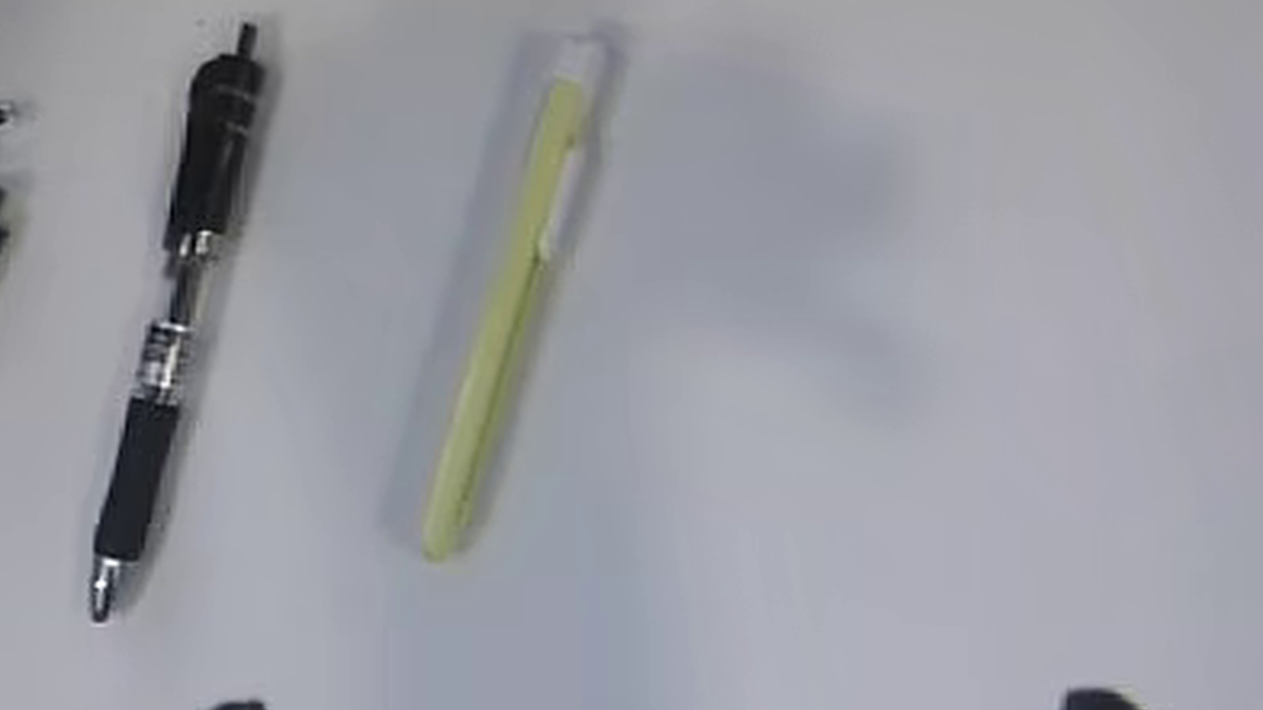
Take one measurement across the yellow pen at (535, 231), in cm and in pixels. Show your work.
Actual span ~ 12.8 cm
Endpoints: (440, 562), (592, 37)
Span in pixels = sqrt((592 - 440)**2 + (562 - 37)**2) = 547 px
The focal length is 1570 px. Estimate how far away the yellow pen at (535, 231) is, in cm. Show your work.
Distance from the camera = focal length * actual span / span in pixels = 1570 * 12.8 / 547 = 36.7 cm
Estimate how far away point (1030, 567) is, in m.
0.36
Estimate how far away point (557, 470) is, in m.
0.38
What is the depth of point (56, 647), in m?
0.38
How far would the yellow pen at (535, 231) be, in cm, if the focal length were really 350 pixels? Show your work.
Distance from the camera = focal length * actual span / span in pixels = 350 * 12.8 / 547 = 8.2 cm
